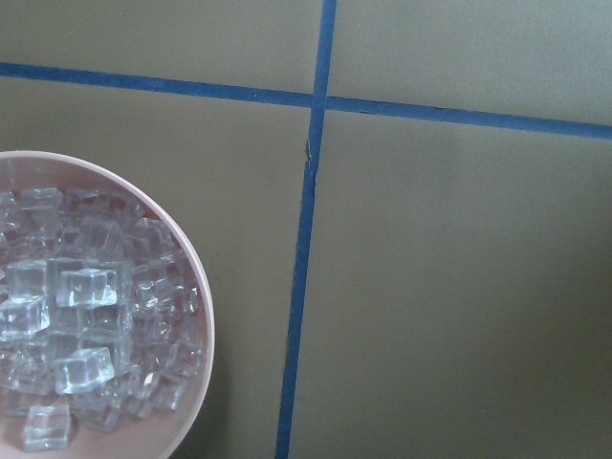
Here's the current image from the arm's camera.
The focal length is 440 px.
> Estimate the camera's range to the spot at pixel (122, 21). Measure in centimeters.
32.7 centimetres
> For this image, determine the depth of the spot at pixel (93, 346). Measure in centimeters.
28.0 centimetres
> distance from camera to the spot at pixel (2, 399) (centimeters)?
29.3 centimetres
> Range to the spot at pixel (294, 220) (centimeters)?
33.3 centimetres
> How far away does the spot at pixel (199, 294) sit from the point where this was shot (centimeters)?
28.5 centimetres
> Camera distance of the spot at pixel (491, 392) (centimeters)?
34.0 centimetres
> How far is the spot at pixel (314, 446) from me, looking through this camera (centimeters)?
34.1 centimetres
